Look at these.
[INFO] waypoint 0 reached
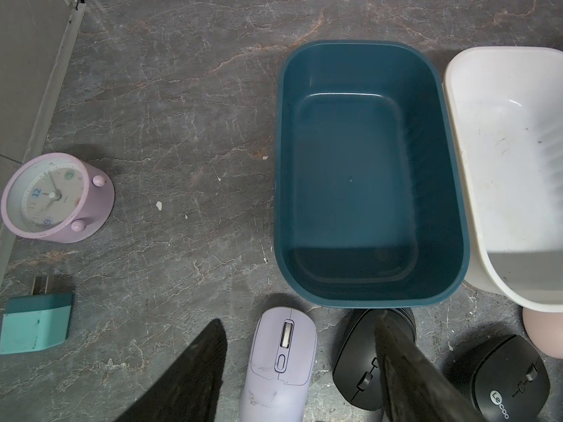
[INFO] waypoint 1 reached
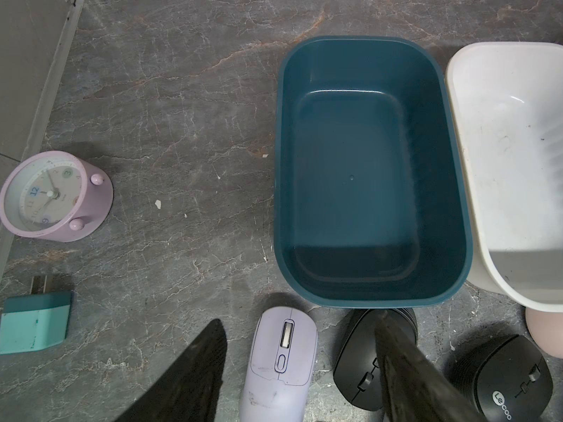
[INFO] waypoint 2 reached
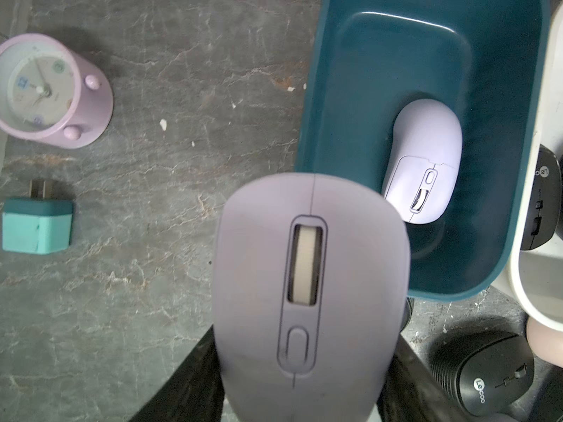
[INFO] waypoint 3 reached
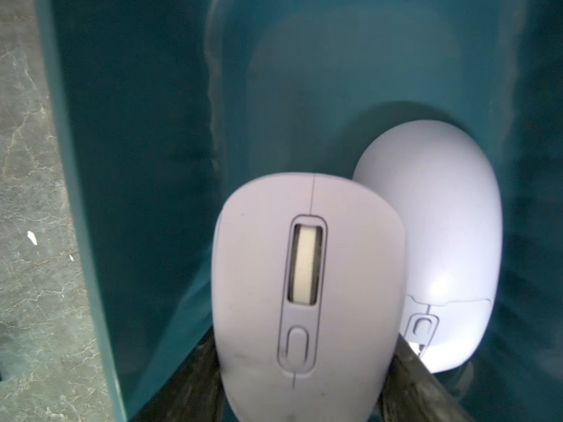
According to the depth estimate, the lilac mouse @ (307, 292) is 63 mm from the camera.
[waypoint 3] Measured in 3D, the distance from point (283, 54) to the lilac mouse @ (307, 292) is 102 mm.
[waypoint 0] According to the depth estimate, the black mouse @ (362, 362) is 208 mm from the camera.
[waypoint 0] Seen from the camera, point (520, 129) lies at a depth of 268 mm.
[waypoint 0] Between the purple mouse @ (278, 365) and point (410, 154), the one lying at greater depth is point (410, 154).
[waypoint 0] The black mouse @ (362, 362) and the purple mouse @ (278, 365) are 74 mm apart.
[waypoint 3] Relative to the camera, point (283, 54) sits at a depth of 111 mm.
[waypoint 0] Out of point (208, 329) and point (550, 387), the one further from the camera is point (550, 387).
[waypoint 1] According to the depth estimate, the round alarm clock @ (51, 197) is 261 mm from the camera.
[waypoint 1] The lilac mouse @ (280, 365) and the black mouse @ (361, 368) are 71 mm apart.
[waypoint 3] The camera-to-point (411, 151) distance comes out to 86 mm.
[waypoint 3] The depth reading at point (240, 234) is 68 mm.
